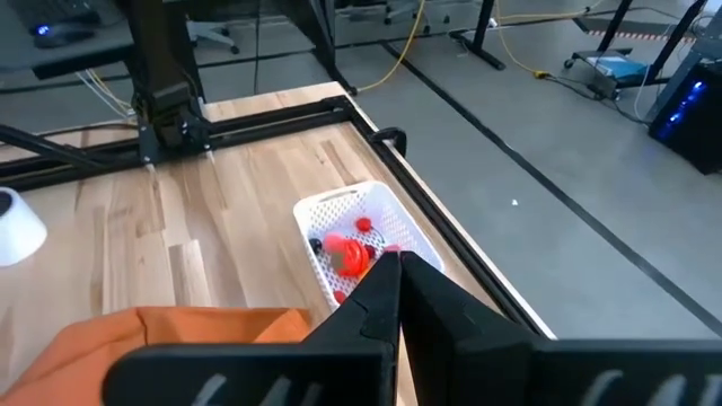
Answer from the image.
Question: Which of pixel (607, 360) and pixel (581, 250) is the camera farther from?
Answer: pixel (581, 250)

Question: how far away is pixel (455, 267) from the camera in this shot
Answer: 0.6 meters

Question: How far is pixel (455, 267) located from pixel (607, 360)?
Answer: 0.5 meters

Question: What's the camera's distance to pixel (232, 36)?
Answer: 3.2 meters

Question: Pixel (421, 26) closer than pixel (522, 149)? True or false?
Answer: false

